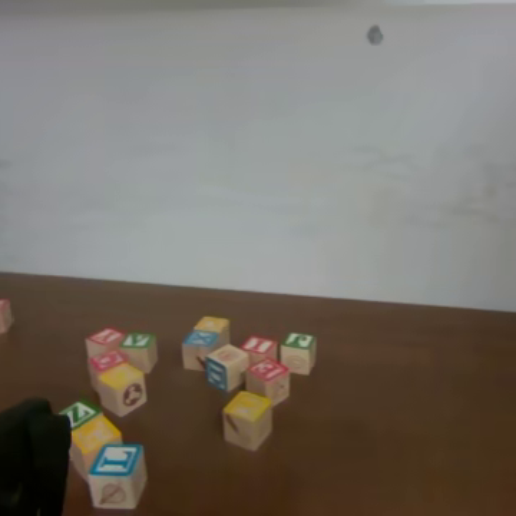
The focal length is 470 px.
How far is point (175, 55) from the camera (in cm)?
57.9
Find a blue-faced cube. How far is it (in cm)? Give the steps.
Location: (118, 479)
Endpoints: (89, 476), (145, 476)
Size in pixels = 145 − 89 = 56 px
Actual size ≈ 3.8 cm
Depth = focal length × actual size ÷ size in pixels = 470 × 3.8 ÷ 56 = 31.9 cm
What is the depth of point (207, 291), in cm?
67.0
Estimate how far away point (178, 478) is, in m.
0.349
